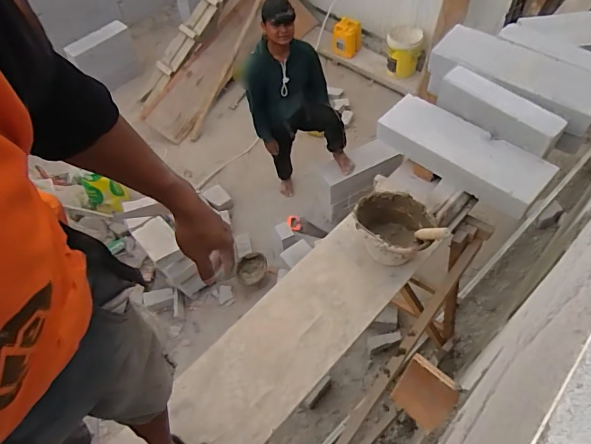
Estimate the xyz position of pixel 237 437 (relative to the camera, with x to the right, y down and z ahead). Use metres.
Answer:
(-0.159, 0.596, 1.216)

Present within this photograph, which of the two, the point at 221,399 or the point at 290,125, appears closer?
the point at 221,399

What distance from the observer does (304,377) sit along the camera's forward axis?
4.247 feet

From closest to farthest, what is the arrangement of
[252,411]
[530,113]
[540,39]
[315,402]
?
1. [252,411]
2. [530,113]
3. [540,39]
4. [315,402]

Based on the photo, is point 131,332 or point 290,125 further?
point 290,125

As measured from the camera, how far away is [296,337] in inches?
54.34

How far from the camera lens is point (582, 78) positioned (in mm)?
1563

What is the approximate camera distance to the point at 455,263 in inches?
67.58

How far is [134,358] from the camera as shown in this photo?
2.132 feet

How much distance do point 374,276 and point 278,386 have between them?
1.590 ft

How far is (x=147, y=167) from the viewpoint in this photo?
0.488 metres

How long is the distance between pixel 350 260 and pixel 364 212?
179mm

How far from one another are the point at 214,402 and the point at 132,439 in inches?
9.89

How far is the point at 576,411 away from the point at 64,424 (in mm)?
646

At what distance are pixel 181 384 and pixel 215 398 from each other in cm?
11.1

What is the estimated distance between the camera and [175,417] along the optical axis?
4.113ft

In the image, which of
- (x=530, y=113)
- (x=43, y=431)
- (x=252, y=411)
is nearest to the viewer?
(x=43, y=431)

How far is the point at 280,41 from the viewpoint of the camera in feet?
8.150

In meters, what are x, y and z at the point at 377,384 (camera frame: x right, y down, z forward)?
(0.500, 0.988, 2.671)

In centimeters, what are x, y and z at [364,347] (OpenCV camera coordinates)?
(44.8, 80.8, 283.6)

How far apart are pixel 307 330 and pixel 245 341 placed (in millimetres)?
197

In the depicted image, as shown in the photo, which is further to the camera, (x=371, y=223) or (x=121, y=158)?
(x=371, y=223)

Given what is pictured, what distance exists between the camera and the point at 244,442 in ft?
3.967
